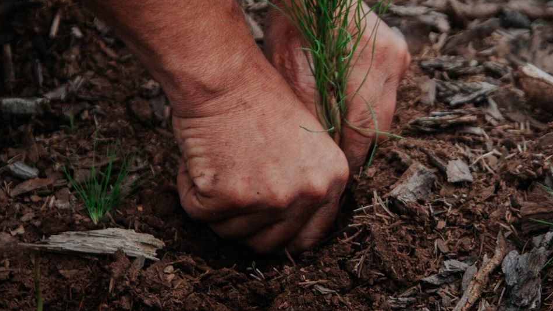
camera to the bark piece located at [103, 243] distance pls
55.1cm
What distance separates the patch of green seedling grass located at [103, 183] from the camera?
58.6cm
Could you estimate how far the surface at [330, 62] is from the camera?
54.8cm
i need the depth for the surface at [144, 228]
56.9cm
